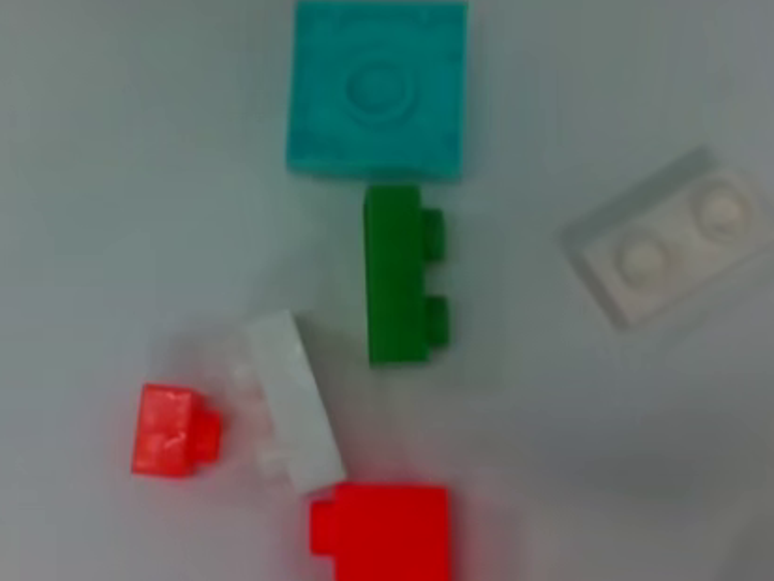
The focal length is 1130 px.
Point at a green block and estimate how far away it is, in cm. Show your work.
Pixel: (403, 233)
Edges: (403, 187), (409, 363)
Size in pixels = √((409 - 403)² + (363 - 187)²) = 176 px
Real size ≈ 3.1 cm
Depth = focal length · real size / size in pixels = 1130 · 3.1 / 176 = 19.9 cm
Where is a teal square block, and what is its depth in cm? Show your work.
Pixel: (379, 64)
Edges: (373, 178), (380, 2)
Size in pixels = √((380 - 373)² + (178 - 2)²) = 176 px
Real size ≈ 3.3 cm
Depth = focal length · real size / size in pixels = 1130 · 3.3 / 176 = 21.2 cm
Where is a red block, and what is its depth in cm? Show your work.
Pixel: (387, 533)
Edges: (337, 577), (453, 574)
Size in pixels = √((453 - 337)² + (577 - 574)²) = 116 px
Real size ≈ 1.9 cm
Depth = focal length · real size / size in pixels = 1130 · 1.9 / 116 = 18.5 cm
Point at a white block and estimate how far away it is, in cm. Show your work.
Pixel: (304, 452)
Edges: (255, 322), (309, 492)
Size in pixels = √((309 - 255)² + (492 - 322)²) = 178 px
Real size ≈ 3.1 cm
Depth = focal length · real size / size in pixels = 1130 · 3.1 / 178 = 19.7 cm
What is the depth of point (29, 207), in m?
0.220
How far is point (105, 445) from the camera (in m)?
0.211
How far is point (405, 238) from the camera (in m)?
0.200
